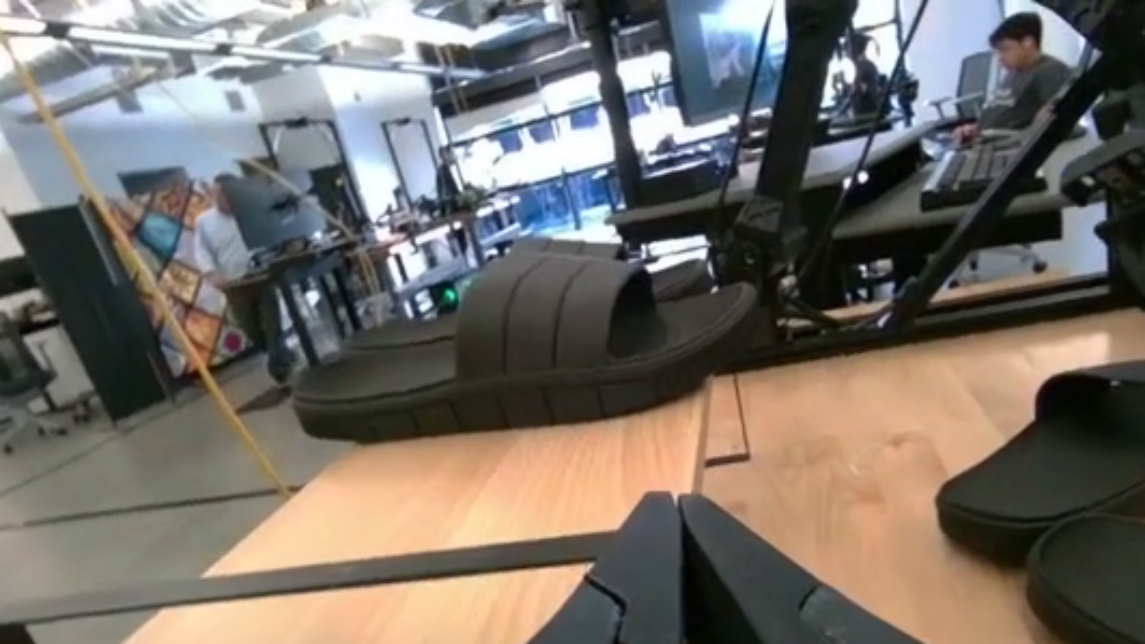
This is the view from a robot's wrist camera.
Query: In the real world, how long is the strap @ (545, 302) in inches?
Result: I'd guess 4.1 inches.
